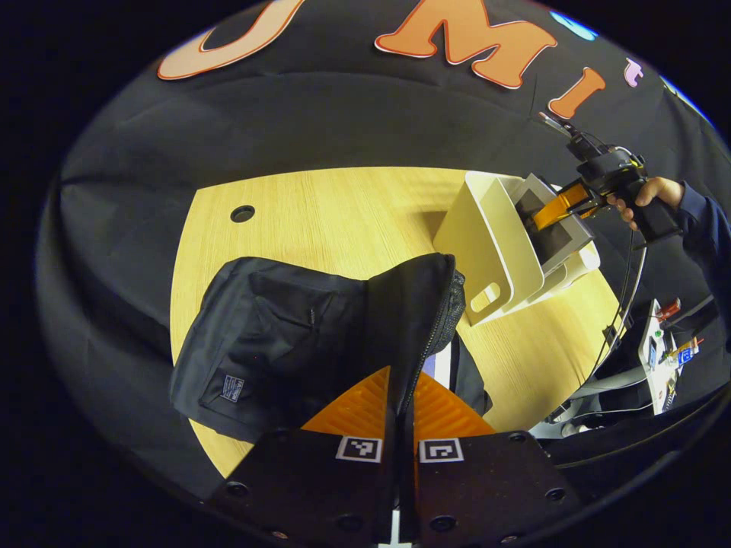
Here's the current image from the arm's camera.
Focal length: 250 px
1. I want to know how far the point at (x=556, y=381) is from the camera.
350mm, roughly.
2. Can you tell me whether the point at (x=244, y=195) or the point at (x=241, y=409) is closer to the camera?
The point at (x=241, y=409) is closer.
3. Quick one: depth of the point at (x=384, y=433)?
It's 73mm away.
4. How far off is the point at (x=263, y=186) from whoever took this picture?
Around 510mm.
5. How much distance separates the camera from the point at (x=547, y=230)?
The point at (x=547, y=230) sits about 323mm away.
